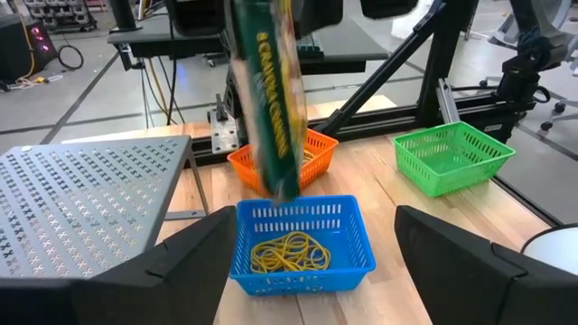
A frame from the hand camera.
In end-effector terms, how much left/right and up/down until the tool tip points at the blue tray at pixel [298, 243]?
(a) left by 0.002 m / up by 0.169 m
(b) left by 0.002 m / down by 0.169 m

(b)

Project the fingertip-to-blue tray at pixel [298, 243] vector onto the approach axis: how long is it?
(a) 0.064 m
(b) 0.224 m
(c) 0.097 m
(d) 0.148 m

(b)

